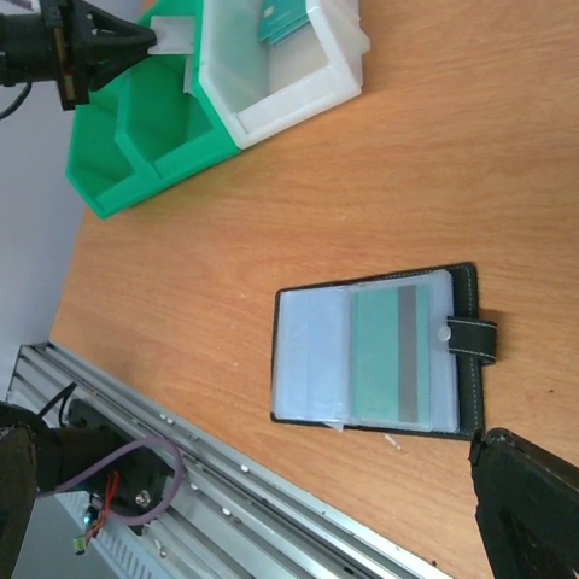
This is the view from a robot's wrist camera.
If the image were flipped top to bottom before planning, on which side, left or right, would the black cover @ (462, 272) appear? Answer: right
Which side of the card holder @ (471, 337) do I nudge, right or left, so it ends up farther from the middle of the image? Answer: left
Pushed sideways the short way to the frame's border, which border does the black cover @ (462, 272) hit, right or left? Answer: right
